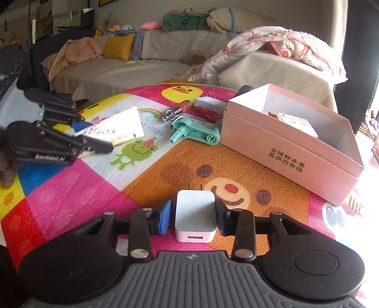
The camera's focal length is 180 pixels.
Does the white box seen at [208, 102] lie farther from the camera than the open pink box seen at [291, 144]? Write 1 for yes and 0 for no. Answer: 1
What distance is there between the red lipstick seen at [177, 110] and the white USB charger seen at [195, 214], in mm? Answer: 219 millimeters
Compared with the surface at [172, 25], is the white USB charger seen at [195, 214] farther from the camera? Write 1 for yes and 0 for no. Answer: 0
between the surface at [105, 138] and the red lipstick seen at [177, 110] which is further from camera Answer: The red lipstick seen at [177, 110]
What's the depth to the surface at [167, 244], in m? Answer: 0.14 meters
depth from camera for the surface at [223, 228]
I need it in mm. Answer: 99 millimeters
